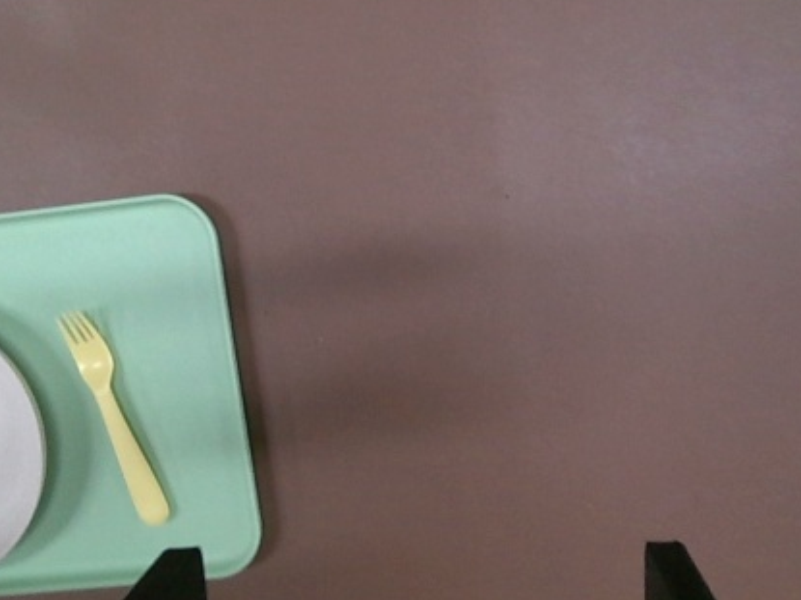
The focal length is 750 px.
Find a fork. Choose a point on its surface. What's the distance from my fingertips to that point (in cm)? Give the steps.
Where the fingertips would meet: pixel (426, 554), depth ≈ 16.4 cm
Fork: pixel (116, 413), depth ≈ 51.2 cm
Ahead = object depth − fingertip depth = 51.2 − 16.4 = 34.8 cm
Right of the fingertips ≈ -23.7 cm
Down from the fingertips ≈ 3.1 cm
Distance = √(ahead² + right² + down²) = √(34.8² + (-23.7)² + 3.1²) = 42.2 cm
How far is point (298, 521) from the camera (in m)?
0.52
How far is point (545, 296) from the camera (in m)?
0.49
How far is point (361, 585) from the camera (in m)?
0.52
